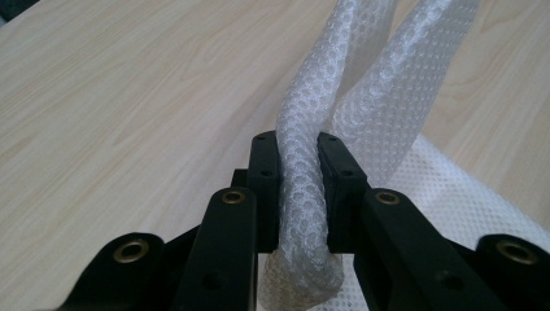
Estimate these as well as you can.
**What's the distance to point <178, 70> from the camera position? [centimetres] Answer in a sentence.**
The depth is 23.5cm.

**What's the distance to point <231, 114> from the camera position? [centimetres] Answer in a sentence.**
The depth is 22.1cm.

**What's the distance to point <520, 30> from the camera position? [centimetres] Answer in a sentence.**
The depth is 25.5cm.

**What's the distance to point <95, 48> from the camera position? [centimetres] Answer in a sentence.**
The depth is 24.2cm.

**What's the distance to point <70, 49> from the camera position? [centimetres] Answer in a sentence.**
The depth is 24.2cm.

